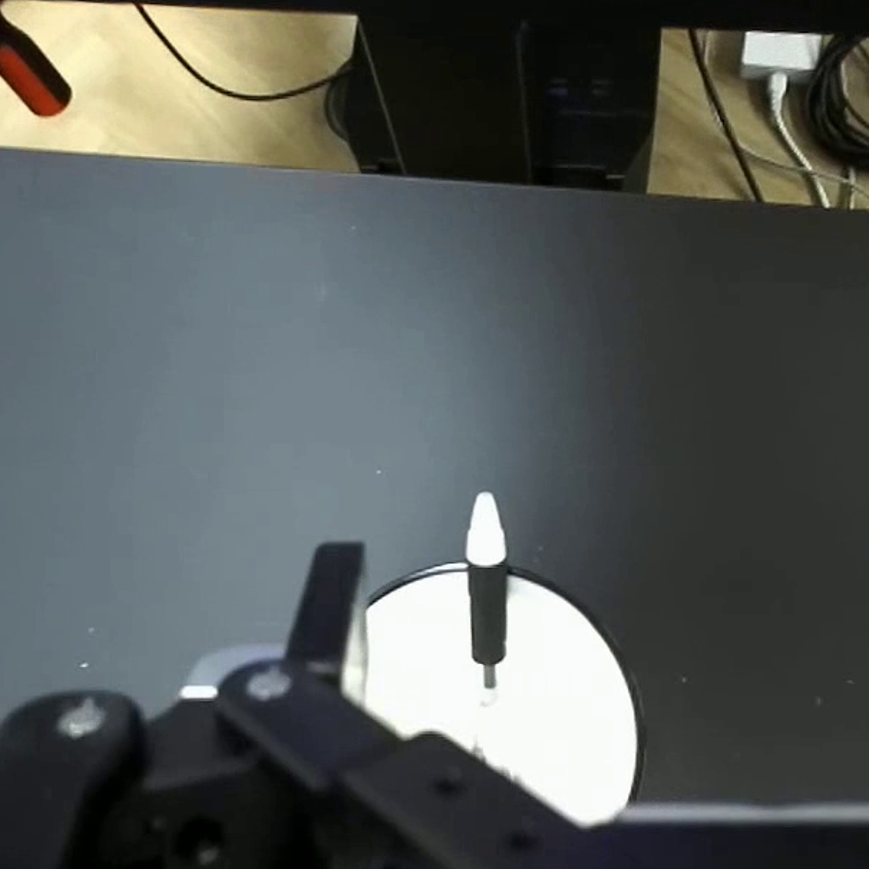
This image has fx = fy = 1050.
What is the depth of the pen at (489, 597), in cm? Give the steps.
Physical span ≈ 5.0 cm
Edge pixels: (483, 494), (494, 667)
Span in pixels = √((494 - 483)² + (667 - 494)²) = 173 px
Depth = focal length × physical span / span in pixels = 1050 × 5.0 / 173 = 30.3 cm
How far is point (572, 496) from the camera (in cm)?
39.2
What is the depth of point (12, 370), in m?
0.434
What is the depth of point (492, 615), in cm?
29.1
